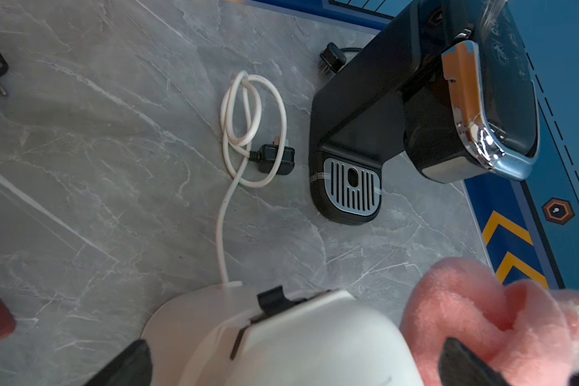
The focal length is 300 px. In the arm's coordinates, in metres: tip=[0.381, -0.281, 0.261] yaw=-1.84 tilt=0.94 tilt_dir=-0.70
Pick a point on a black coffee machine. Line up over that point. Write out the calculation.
Black coffee machine: at (423, 110)
Going straight down, the gripper lands at: (280, 350)
Offset right in the image ≈ 0.174 m
Offset up in the image ≈ 0.180 m
Image right, in the arm's axes = (cos(yaw), sin(yaw)) = (cos(-1.84), sin(-1.84)) = (-0.266, -0.964)
Image up, in the arm's axes = (-sin(yaw), cos(yaw)) = (0.964, -0.266)
Move = offset right × image right + offset up × image up = 0.174 × (-0.266, -0.964) + 0.180 × (0.964, -0.266) = (0.127, -0.216) m
New position = tip + move = (0.381, -0.281) + (0.127, -0.216) = (0.508, -0.497) m
Distance to move = √(0.127² + (-0.216)²) = 0.251 m
Lined up before the move (within 0.02 m)? 0.251 ≥ 0.02, so no
